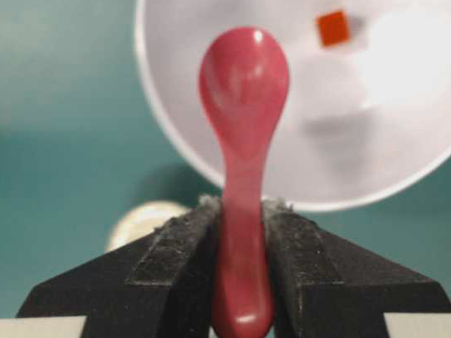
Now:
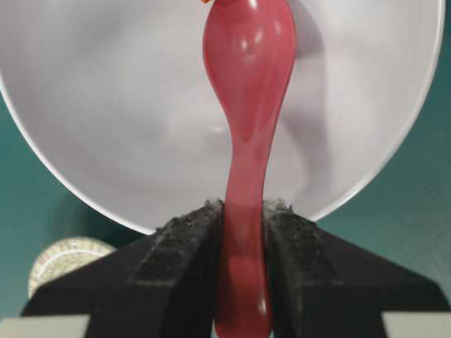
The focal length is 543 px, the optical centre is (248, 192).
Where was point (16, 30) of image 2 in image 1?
[161, 21]
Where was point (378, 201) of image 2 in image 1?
[437, 207]
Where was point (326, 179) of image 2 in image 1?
[401, 166]
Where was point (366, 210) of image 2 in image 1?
[425, 214]
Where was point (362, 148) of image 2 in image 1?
[435, 142]
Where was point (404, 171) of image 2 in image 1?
out of view
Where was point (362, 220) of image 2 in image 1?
[421, 223]
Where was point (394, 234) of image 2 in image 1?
[448, 239]
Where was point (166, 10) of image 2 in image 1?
[277, 24]
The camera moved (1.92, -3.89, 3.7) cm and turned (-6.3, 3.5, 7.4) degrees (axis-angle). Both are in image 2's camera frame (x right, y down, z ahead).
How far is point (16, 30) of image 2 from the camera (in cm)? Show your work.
Match in image 1: (161, 21)
Lens distortion: small
With the camera's turn undone = (161, 21) rotated by (6.3, -3.5, -7.4) degrees = (96, -34)
Parallax in x = 96 - 16 = 80 px
Pixels from centre = 96 - 248 = -152 px
Depth = (focal length * move right - pixels from centre * move ahead) / parallax = (543 * 1.92 - (-152) * 3.7) / 80 = (1042.56 - (-562.4)) / 80 = 1604.96 / 80 = 20.1 cm
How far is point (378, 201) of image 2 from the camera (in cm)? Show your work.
Match in image 1: (437, 207)
Lens distortion: small
With the camera's turn undone = (437, 207) rotated by (6.3, -3.5, -7.4) degrees = (398, 126)
Parallax in y = 126 - 201 = -75 px
Pixels from centre = 126 - 192 = -66 px
Depth = (focal length * move down - pixels from centre * move ahead) / parallax = (543 * (-3.89) - (-66) * 3.7) / (-75) = (-2112.27 - (-244.2)) / (-75) = -1868.07 / (-75) = 24.9 cm
